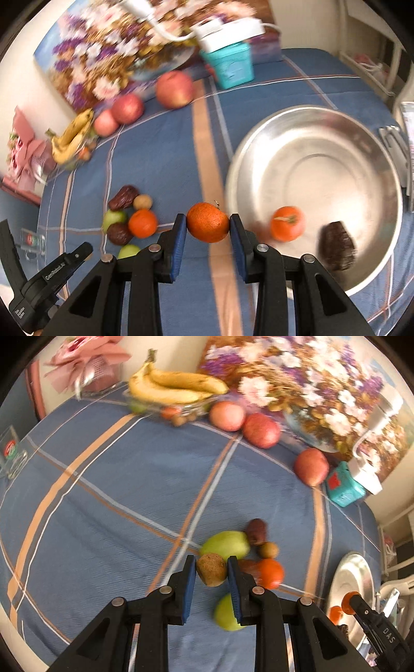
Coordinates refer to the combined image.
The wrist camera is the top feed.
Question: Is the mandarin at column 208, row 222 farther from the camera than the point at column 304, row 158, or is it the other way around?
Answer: point at column 304, row 158

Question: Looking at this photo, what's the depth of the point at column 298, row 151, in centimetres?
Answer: 18.1

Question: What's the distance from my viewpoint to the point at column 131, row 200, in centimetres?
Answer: 21.0

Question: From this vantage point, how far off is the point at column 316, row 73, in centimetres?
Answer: 22.6

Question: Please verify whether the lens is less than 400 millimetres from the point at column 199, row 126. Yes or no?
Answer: yes

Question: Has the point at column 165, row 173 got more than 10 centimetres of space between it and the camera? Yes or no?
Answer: yes

